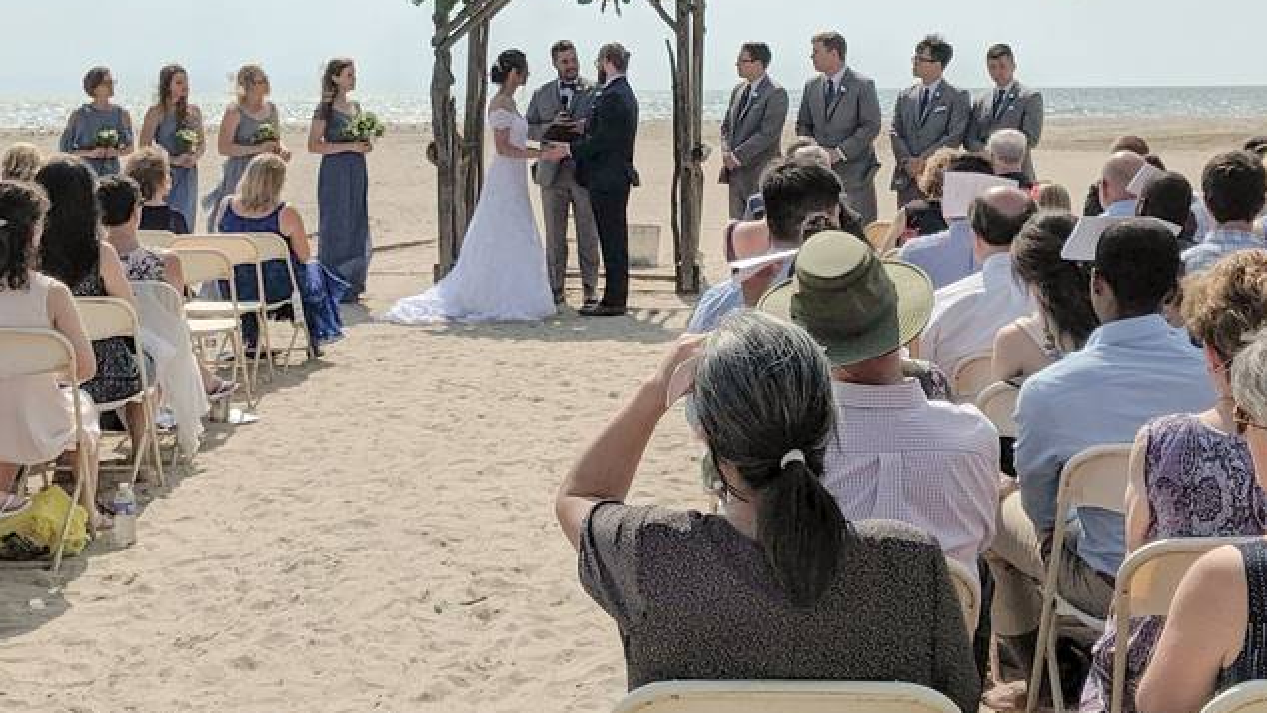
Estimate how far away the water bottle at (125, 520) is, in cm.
643.8
